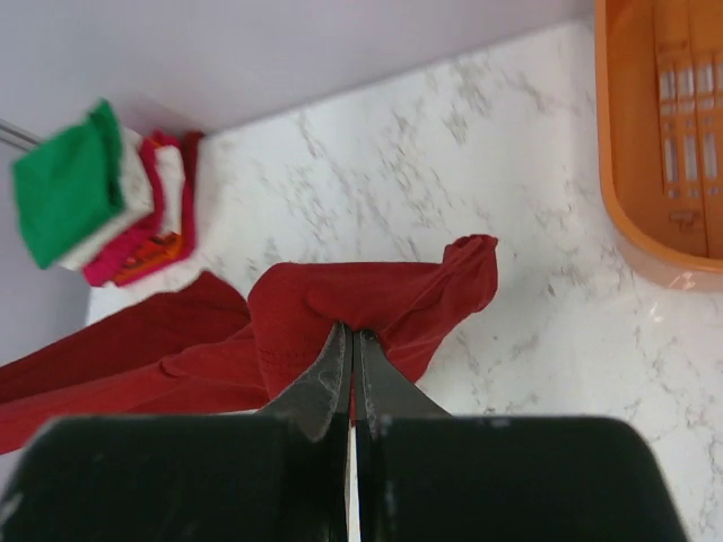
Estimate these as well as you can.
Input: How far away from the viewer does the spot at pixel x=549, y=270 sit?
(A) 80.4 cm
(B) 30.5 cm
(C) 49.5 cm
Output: (C) 49.5 cm
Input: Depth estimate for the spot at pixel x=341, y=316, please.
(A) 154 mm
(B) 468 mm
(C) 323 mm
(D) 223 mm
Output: (A) 154 mm
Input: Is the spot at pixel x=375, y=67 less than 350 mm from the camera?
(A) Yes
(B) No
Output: (B) No
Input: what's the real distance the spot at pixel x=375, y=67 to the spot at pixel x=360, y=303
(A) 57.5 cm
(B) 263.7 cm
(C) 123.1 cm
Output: (A) 57.5 cm
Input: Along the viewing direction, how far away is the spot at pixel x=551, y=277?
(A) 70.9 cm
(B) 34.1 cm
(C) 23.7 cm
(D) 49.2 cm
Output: (D) 49.2 cm
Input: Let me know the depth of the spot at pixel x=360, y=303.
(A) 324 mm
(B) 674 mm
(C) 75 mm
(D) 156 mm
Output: (D) 156 mm
